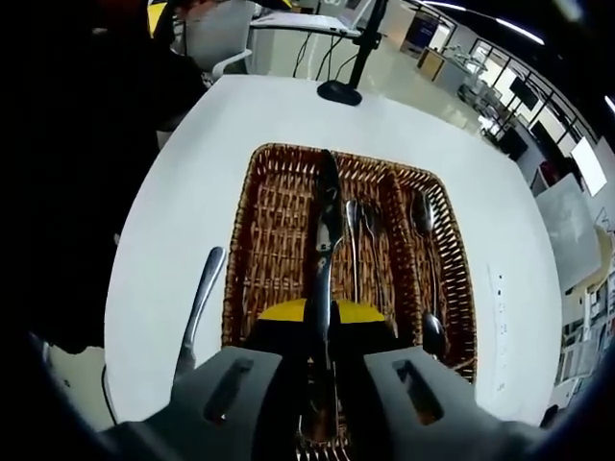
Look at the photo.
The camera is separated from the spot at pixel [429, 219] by 24.5 cm.
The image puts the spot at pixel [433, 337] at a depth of 16.5 cm.
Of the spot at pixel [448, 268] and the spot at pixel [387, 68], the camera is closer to the spot at pixel [448, 268].
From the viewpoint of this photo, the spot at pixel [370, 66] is 287.0 cm away.
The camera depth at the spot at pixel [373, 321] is 8.4 cm.
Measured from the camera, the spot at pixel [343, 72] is 248.0 cm away.
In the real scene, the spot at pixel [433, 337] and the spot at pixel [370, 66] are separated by 397.5 cm, point to point.
